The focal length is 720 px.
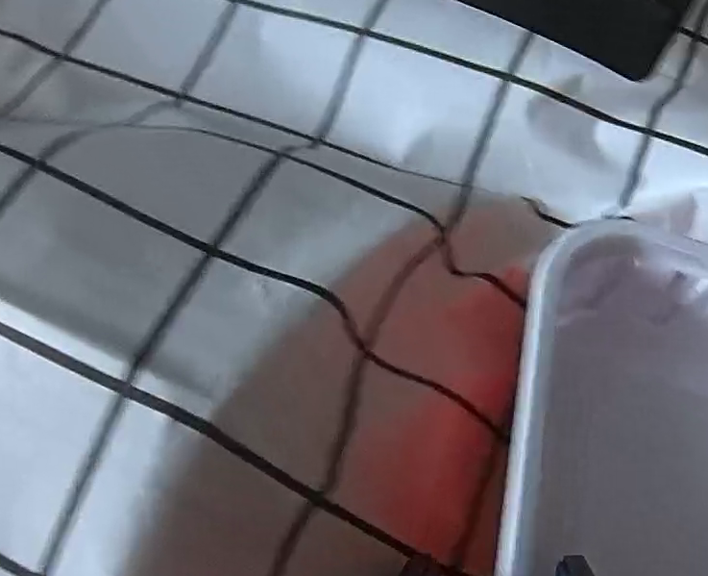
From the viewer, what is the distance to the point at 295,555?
0.137 m

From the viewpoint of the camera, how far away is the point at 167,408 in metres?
0.126

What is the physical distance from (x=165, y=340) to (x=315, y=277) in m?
0.036

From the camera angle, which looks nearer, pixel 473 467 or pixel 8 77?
pixel 473 467

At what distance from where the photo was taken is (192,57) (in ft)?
0.718

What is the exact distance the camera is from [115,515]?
11.7 centimetres

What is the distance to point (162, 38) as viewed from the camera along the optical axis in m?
0.221

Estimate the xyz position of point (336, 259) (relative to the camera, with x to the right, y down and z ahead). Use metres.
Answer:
(-0.004, -0.006, 0.158)

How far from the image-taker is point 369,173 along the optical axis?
0.186 metres

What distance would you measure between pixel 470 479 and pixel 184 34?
164mm

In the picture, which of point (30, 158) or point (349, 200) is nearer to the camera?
point (30, 158)

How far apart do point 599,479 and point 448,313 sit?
0.194 ft

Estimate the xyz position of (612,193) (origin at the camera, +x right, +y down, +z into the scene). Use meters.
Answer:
(0.074, -0.029, 0.198)

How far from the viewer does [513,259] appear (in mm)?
192

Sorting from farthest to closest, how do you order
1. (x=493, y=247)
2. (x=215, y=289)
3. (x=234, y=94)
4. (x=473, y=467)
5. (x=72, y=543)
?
(x=234, y=94)
(x=493, y=247)
(x=473, y=467)
(x=215, y=289)
(x=72, y=543)

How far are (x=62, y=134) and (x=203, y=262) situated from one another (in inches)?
2.12

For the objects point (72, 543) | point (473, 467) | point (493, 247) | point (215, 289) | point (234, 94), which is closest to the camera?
point (72, 543)

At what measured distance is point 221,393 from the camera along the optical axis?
13.1 centimetres

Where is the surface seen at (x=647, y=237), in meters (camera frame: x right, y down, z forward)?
(0.076, -0.015, 0.177)

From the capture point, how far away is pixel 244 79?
0.217 metres

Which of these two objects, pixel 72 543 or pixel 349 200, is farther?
pixel 349 200

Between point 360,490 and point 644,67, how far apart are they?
104mm
